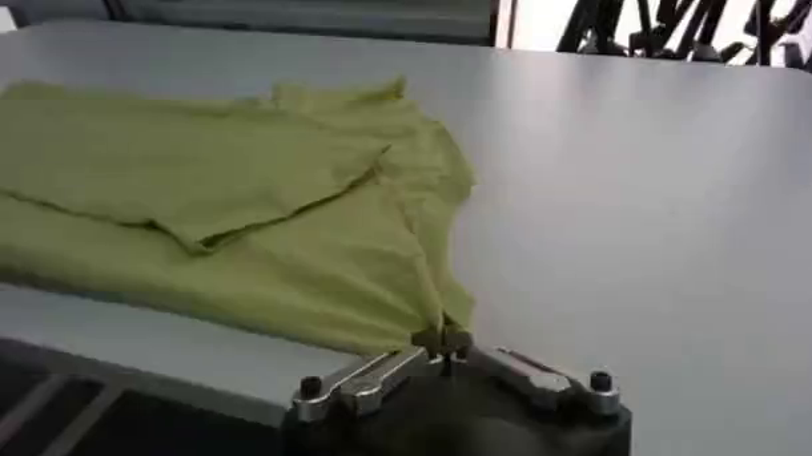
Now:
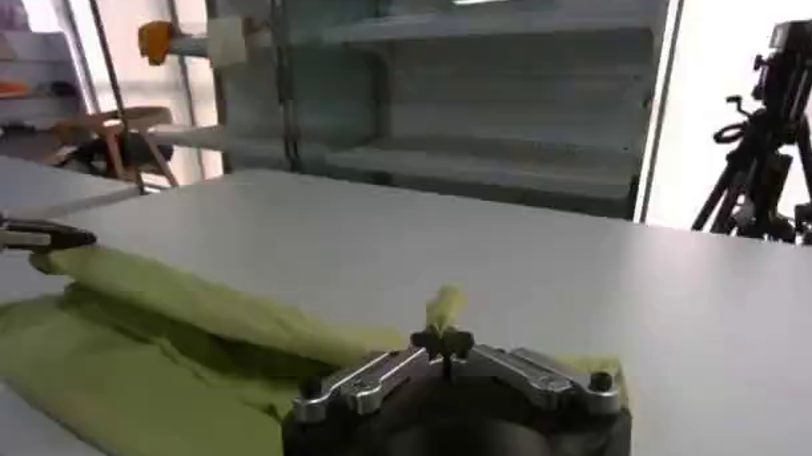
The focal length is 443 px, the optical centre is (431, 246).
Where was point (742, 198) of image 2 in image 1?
[587, 32]
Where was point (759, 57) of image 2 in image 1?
out of view
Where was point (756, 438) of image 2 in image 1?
[558, 190]
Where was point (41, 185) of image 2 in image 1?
out of view
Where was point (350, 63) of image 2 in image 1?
out of view
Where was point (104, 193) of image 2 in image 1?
out of view
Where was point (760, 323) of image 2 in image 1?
[576, 117]
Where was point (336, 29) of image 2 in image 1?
out of view
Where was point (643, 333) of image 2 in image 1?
[486, 133]
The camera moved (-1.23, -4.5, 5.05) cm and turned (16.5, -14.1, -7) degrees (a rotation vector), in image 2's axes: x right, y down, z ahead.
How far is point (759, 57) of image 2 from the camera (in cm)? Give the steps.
Match in image 1: out of view, so can't triangulate
Estimated depth ≈ 93.7 cm
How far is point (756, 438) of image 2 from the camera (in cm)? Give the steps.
Match in image 1: (558, 190)
Lens distortion: small
Without the rotation = (558, 190) rotated by (-16.5, 14.1, 7) degrees = (689, 345)
Disparity in y = 345 − 438 = -93 px
Pixels from centre = 345 − 246 = 99 px
Depth = (focal length × move down − pixels from centre × move ahead) ÷ disparity = (443 × (-4.5) − 99 × 5.05) ÷ (-93) = (-1993.5 − 499.95) ÷ (-93) = -2493.45 ÷ (-93) = 26.8 cm
